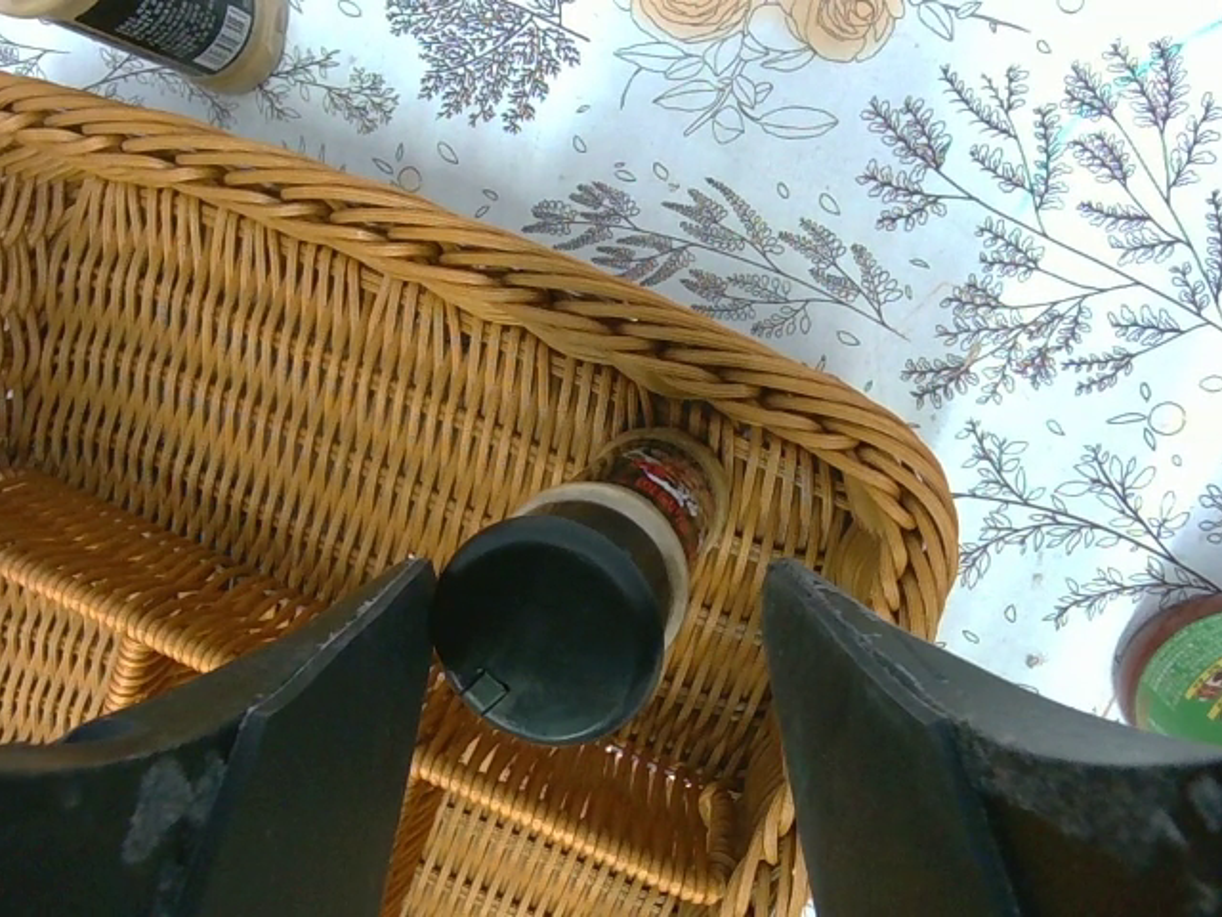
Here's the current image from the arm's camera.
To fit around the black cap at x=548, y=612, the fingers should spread 4cm.
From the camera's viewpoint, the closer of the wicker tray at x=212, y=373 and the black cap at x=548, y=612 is the black cap.
